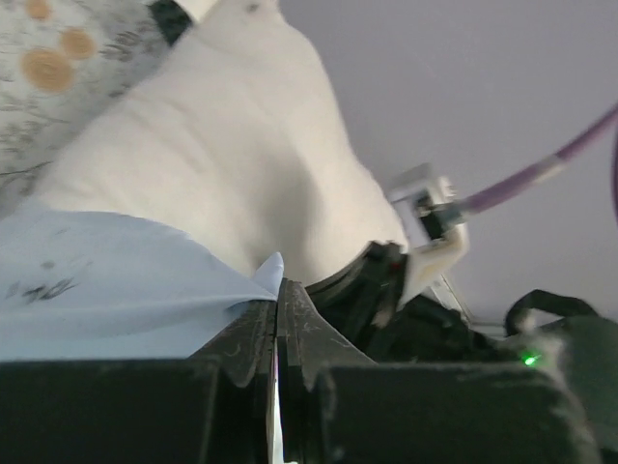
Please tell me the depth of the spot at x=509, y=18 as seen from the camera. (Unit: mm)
456 mm
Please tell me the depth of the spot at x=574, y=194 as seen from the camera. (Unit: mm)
573 mm
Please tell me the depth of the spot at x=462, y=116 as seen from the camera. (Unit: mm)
560 mm
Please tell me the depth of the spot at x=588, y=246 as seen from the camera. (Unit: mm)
623 mm
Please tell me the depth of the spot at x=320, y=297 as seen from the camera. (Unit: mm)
264 mm
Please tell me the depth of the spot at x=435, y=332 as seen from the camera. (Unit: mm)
256 mm
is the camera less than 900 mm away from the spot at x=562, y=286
yep
